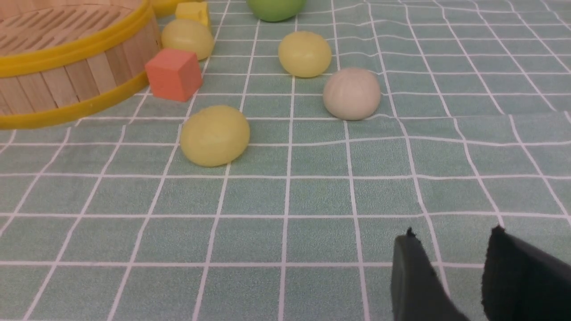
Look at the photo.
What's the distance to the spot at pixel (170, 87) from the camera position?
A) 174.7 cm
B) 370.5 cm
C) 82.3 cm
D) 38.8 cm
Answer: D)
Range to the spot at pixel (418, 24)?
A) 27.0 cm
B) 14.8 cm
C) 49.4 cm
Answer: C)
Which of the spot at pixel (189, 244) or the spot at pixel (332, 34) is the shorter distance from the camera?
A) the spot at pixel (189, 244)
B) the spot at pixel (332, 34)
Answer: A)
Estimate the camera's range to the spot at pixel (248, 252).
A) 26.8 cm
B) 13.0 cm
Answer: A)
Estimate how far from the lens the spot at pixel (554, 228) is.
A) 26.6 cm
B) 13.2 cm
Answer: A)
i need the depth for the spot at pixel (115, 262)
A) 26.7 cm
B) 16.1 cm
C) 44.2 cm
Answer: A)
